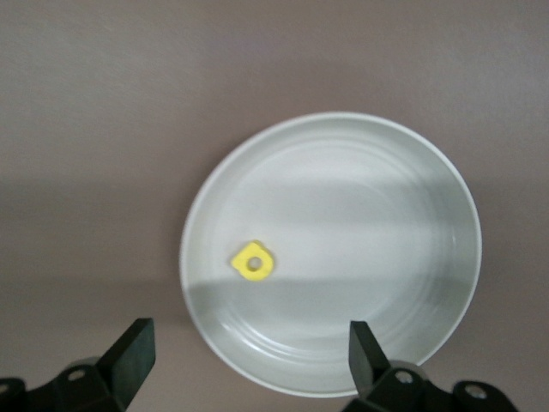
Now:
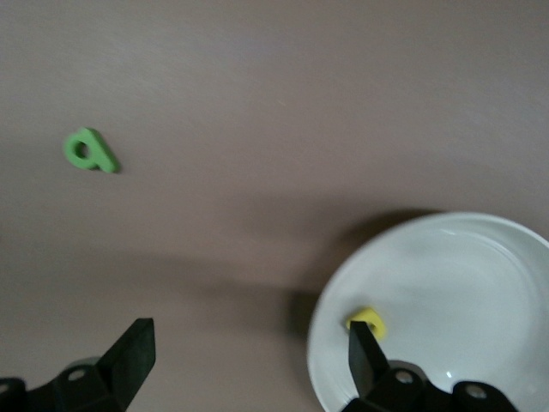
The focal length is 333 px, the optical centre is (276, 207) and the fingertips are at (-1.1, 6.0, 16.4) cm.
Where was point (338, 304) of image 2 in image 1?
[219, 243]
